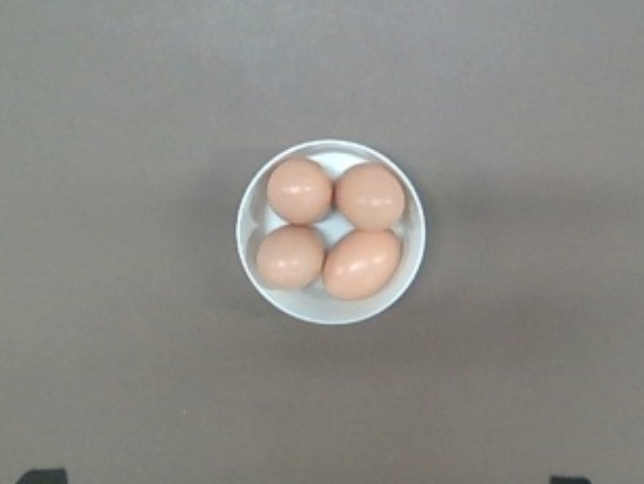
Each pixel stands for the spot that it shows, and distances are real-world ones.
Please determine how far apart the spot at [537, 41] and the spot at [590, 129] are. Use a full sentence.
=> From the spot at [537, 41] to the spot at [590, 129] it is 6.9 cm.
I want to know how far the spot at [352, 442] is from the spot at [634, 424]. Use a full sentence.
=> distance from the spot at [352, 442] to the spot at [634, 424] is roughly 20.3 cm
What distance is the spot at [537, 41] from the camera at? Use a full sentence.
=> The distance between the lens and the spot at [537, 41] is 52.2 cm.
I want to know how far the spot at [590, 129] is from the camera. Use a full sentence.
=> The depth of the spot at [590, 129] is 53.3 cm.
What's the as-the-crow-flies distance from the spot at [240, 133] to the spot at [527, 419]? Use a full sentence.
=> The segment joining the spot at [240, 133] and the spot at [527, 419] has a length of 28.6 cm.
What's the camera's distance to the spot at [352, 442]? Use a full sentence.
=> The range from the camera to the spot at [352, 442] is 59.7 cm.
